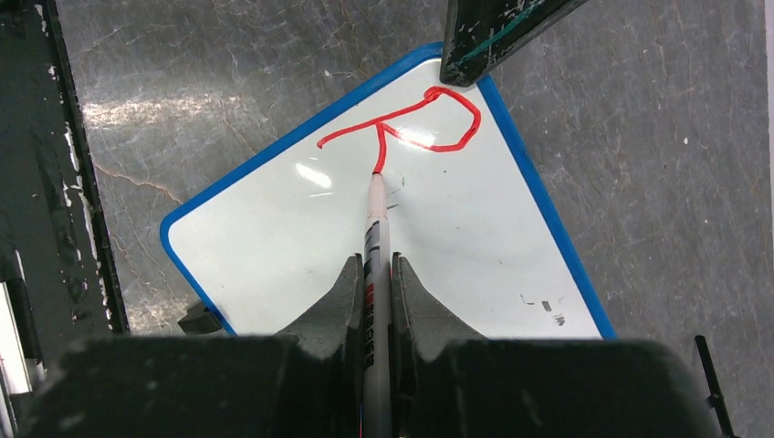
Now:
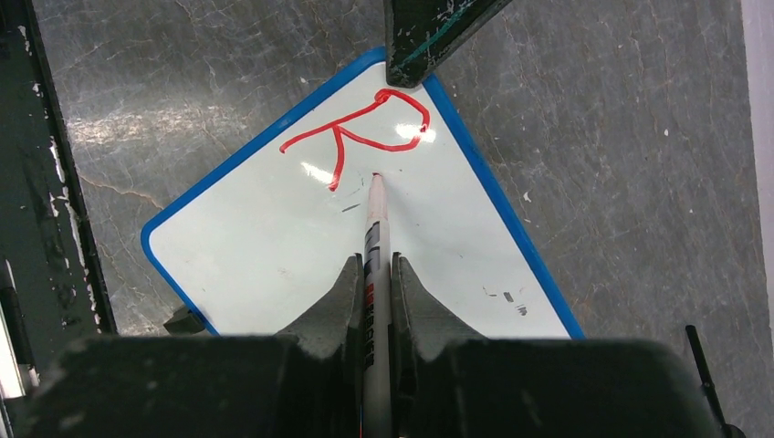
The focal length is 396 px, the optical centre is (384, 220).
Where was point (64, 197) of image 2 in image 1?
[77, 186]
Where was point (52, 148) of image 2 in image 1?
[67, 134]
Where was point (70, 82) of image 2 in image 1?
[88, 66]
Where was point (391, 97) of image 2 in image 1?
[441, 95]
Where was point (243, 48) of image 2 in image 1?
[267, 38]
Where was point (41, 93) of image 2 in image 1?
[57, 76]
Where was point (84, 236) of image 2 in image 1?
[97, 228]
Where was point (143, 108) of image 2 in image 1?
[163, 96]
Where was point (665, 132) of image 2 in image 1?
[685, 141]
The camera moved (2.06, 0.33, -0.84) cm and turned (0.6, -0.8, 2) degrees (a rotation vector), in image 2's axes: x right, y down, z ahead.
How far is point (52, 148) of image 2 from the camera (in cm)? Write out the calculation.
In image 1: (67, 134)
Lens distortion: small
Without the rotation = (67, 134) rotated by (-0.6, 0.8, -2) degrees = (74, 150)
Parallax in x = 74 - 52 = 22 px
Pixels from centre = 74 - 384 = -310 px
Depth = (focal length * move right - pixels from centre * move ahead) / parallax = (396 * 2.06 - (-310) * (-0.84)) / 22 = (815.76 - 260.4) / 22 = 555.36 / 22 = 25.2 cm
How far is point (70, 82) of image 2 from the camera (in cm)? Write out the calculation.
In image 1: (88, 66)
Lens distortion: small
Without the rotation = (88, 66) rotated by (-0.6, 0.8, -2) degrees = (93, 82)
Parallax in x = 93 - 70 = 23 px
Pixels from centre = 93 - 384 = -291 px
Depth = (focal length * move right - pixels from centre * move ahead) / parallax = (396 * 2.06 - (-291) * (-0.84)) / 23 = (815.76 - 244.44) / 23 = 571.32 / 23 = 24.8 cm
